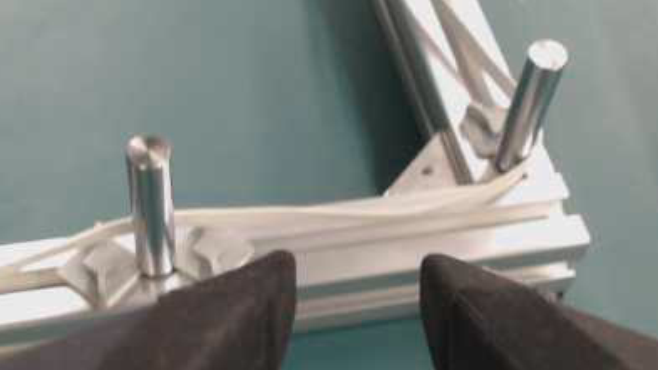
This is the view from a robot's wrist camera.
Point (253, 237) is 2.8 cm above the table.
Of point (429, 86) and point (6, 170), point (6, 170) is lower.
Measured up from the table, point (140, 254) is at 3.6 cm.
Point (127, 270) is 2.9 cm above the table.
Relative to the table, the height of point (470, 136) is 2.8 cm.
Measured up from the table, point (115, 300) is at 2.8 cm.
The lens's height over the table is 29.5 cm.
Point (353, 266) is 2.4 cm above the table.
